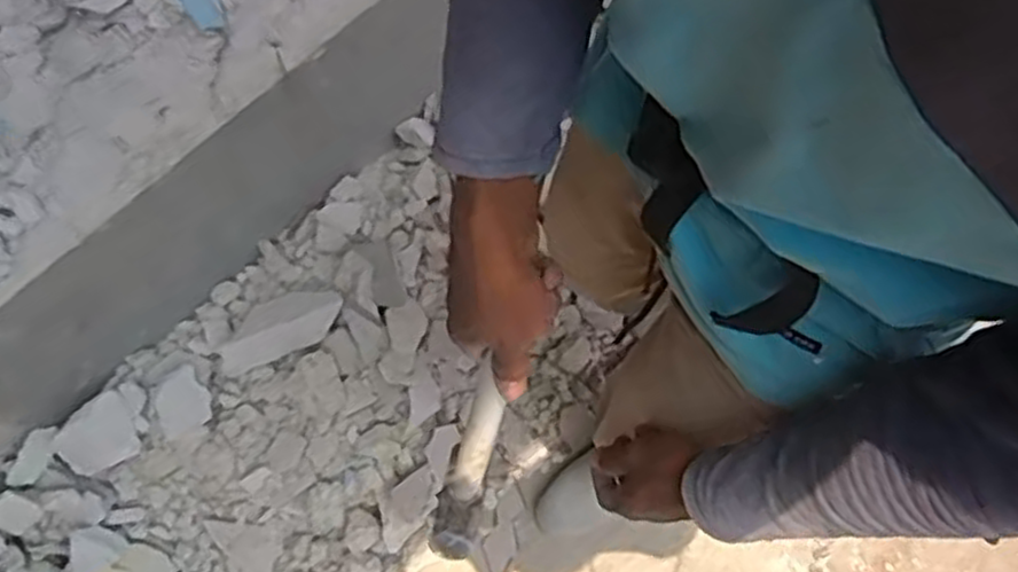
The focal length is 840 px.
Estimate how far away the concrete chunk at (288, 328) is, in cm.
125.6
